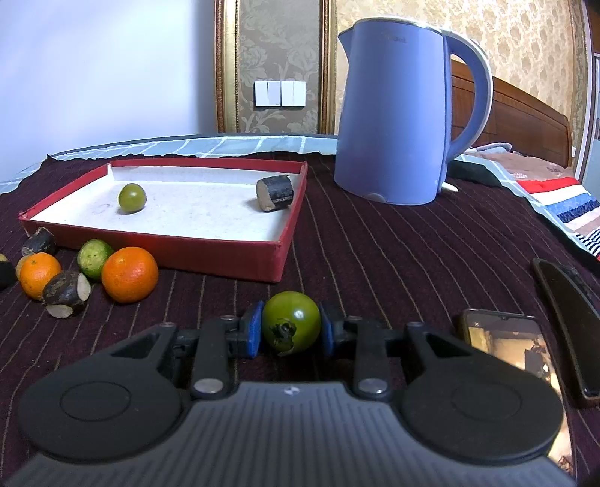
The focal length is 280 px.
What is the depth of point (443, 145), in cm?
29.9
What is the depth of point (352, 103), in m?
0.312
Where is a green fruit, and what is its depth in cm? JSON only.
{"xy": [290, 315], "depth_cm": 12.2}
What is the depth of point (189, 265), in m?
0.198
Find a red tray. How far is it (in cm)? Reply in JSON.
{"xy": [201, 220], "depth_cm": 26.9}
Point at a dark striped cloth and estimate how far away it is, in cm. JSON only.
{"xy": [392, 264], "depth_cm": 21.4}
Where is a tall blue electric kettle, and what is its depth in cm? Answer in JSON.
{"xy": [396, 149], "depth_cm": 29.4}
